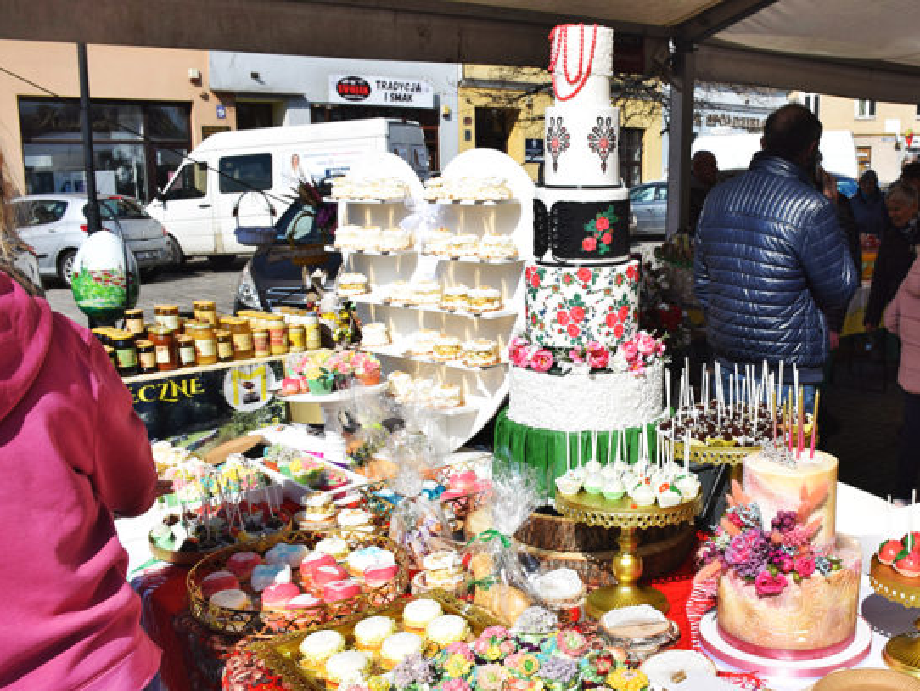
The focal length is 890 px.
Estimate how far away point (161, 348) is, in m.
4.529
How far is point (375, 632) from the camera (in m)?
2.271
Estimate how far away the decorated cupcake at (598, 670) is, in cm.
202.1
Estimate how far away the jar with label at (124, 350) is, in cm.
440.2
